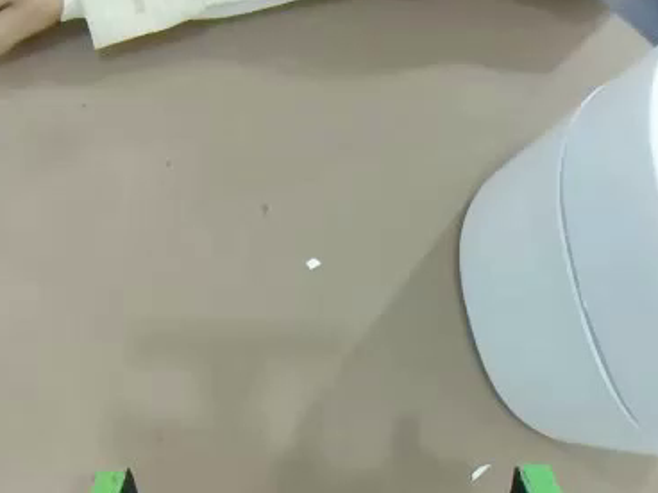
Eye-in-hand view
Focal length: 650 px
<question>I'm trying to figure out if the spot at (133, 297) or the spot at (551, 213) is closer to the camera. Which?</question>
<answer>The spot at (551, 213), by the look of it.</answer>
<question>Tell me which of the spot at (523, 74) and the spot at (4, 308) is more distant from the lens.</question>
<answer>That would be the spot at (523, 74).</answer>
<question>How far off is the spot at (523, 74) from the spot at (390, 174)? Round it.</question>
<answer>Best guess: 3 inches.</answer>
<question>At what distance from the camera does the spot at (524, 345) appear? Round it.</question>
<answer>The spot at (524, 345) sits about 9 inches away.</answer>
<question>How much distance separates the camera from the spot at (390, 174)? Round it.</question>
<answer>Maybe 11 inches.</answer>
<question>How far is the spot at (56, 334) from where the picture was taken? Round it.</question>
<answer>The spot at (56, 334) sits about 9 inches away.</answer>
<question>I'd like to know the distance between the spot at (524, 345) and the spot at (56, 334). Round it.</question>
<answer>It's about 7 inches.</answer>
